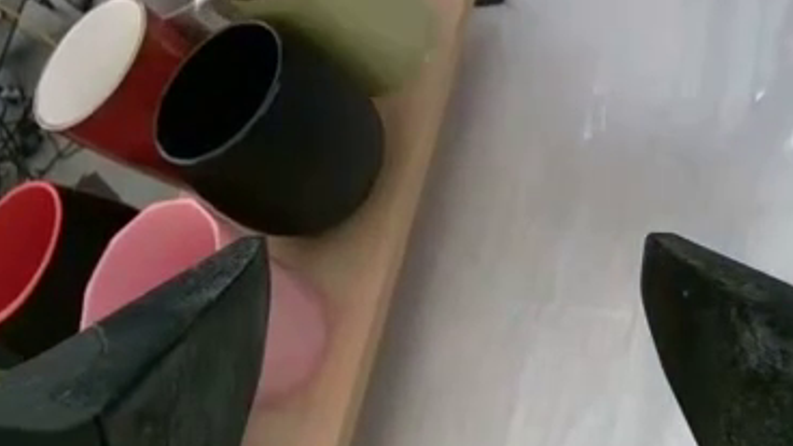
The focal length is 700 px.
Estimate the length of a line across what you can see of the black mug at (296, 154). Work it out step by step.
Real size ≈ 12.2 cm
Opposite edges: (186, 62), (358, 206)
Size in pixels = √((358 - 186)² + (206 - 62)²) = 224 px
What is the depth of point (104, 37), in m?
0.414
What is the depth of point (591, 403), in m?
0.338
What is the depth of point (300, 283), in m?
0.375
